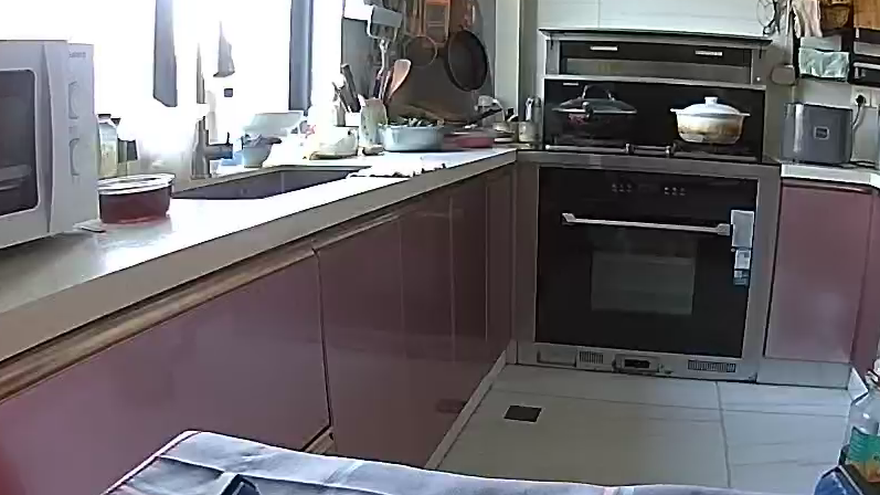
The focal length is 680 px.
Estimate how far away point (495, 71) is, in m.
2.768
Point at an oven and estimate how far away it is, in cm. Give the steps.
Location: (651, 253)
Endpoints: (531, 256), (770, 273)
Apparent size = sqrt((770 - 531)^2 + (273 - 256)^2) = 240 px
True size ≈ 84.3 cm
Distance from the camera = focal length * true size / apparent size = 680 * 84.3 / 240 = 238.8 cm
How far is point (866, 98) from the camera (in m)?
2.496
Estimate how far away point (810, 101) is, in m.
2.549
